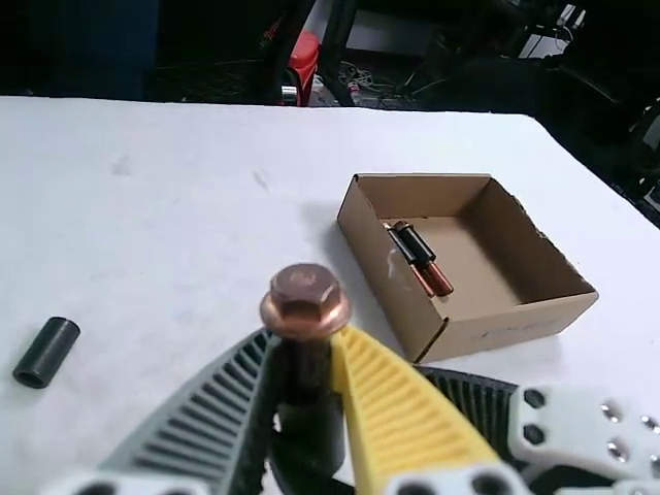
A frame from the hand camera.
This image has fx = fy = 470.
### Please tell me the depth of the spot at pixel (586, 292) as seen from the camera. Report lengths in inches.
Approximately 13.5 in.

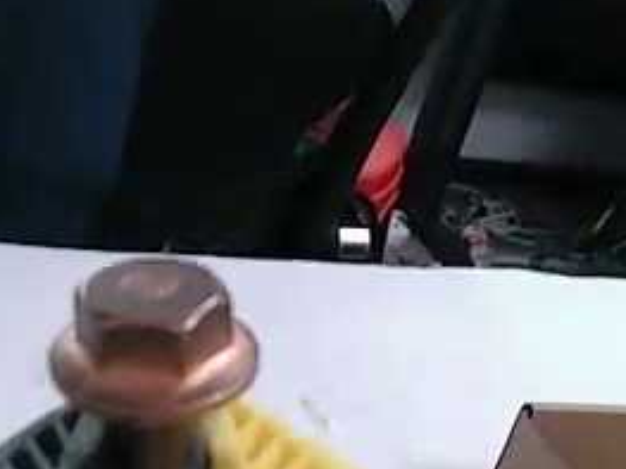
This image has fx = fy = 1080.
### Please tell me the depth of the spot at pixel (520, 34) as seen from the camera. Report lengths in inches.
Approximately 64.6 in.

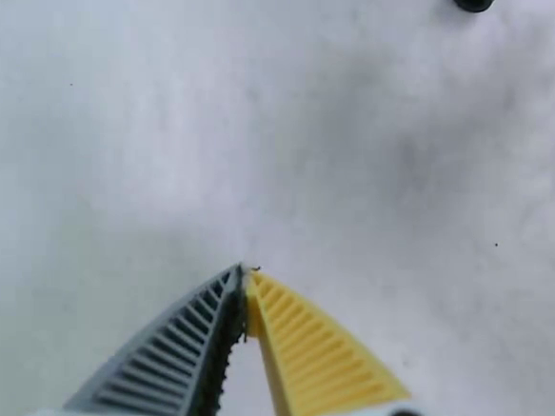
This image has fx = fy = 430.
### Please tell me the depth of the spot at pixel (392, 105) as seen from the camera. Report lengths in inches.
Approximately 6.7 in.

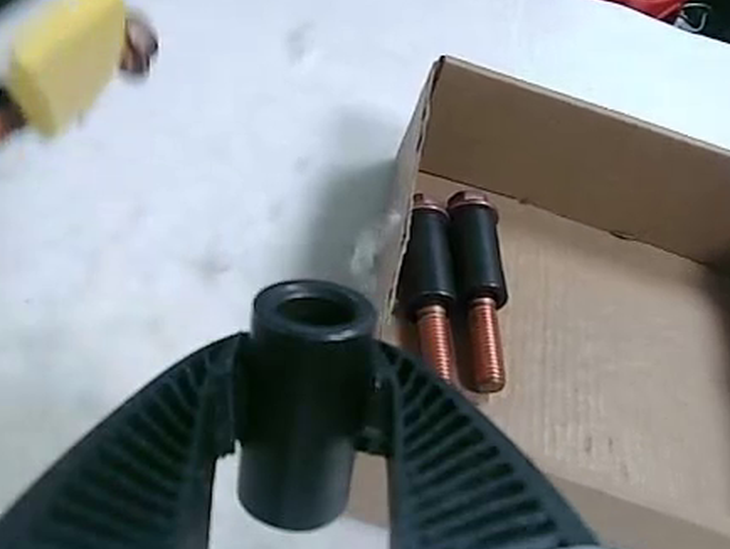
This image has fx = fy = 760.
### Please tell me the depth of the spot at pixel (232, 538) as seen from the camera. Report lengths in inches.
Approximately 7.6 in.

